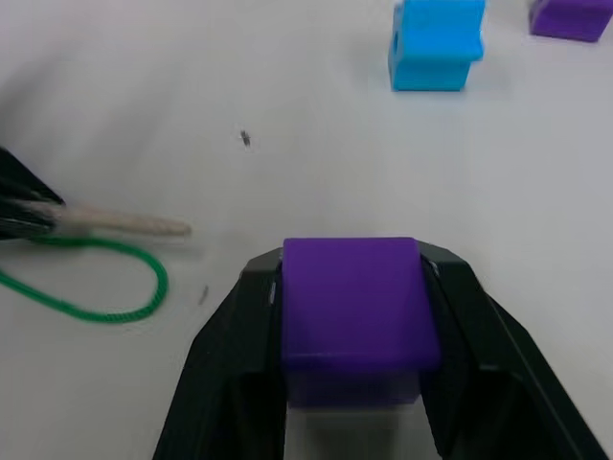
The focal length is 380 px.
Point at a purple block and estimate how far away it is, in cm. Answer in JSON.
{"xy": [353, 305], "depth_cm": 7.2}
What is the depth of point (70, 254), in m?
0.122
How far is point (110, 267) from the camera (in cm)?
12.0
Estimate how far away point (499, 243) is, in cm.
12.3
